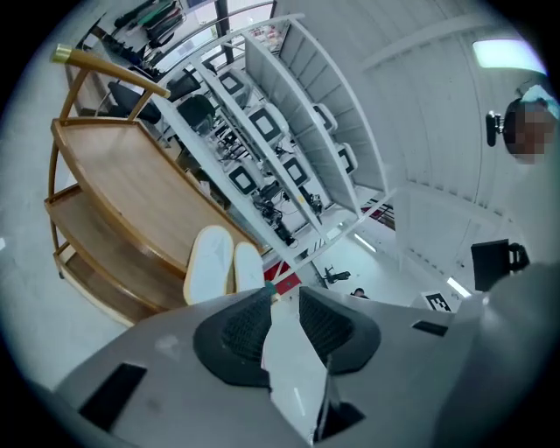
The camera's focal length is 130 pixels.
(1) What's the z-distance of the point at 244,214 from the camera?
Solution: 97.2 cm
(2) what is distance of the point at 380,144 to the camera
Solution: 148.7 cm
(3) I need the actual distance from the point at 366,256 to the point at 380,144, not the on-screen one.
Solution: 427.4 cm
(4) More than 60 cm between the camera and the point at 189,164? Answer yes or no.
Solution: Yes
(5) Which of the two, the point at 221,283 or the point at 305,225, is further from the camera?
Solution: The point at 305,225
